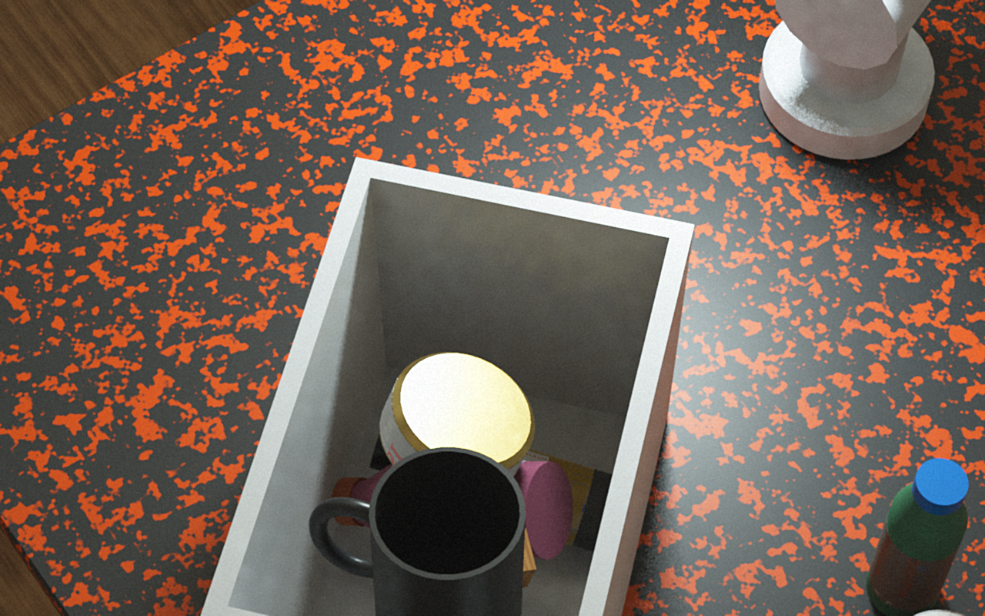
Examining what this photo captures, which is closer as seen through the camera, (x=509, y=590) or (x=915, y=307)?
(x=509, y=590)

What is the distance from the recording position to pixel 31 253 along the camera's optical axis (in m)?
1.499

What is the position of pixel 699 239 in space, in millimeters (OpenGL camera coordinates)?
(142, 47, -1504)

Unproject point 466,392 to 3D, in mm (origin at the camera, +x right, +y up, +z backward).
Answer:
(-15, -48, -1247)

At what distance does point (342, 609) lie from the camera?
1356 mm

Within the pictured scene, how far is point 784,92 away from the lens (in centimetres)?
152.7

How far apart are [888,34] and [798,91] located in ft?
0.410

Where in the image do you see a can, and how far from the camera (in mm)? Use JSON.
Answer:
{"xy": [457, 410], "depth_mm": 1237}

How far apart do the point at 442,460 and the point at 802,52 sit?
516mm

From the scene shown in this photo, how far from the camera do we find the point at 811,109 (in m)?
1.519

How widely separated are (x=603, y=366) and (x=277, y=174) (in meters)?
0.299

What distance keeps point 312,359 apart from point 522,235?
0.153m

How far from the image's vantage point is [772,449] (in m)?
1.418

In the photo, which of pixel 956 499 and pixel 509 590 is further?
pixel 956 499

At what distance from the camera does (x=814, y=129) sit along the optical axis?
4.976 feet

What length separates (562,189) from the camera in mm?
1527

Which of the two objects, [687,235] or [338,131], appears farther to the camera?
[338,131]

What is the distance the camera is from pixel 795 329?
1466mm

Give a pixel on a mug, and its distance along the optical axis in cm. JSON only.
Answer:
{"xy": [438, 535], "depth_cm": 121.3}
